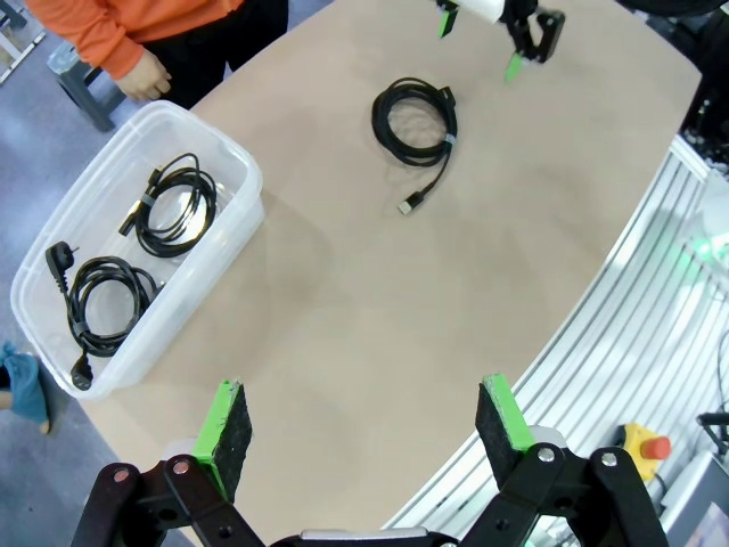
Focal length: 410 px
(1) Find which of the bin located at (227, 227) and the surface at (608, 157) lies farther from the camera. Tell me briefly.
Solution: The farther one is the surface at (608, 157).
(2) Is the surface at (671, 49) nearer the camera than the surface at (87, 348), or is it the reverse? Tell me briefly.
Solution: Looks like the surface at (87, 348).
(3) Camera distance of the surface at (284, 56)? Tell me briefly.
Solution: Roughly 580 millimeters.
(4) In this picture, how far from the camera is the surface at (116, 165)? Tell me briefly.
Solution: Approximately 449 millimeters.
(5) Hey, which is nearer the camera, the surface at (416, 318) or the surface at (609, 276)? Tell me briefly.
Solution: The nearer one is the surface at (416, 318).
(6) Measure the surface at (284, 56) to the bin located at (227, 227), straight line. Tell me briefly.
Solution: approx 349 millimeters
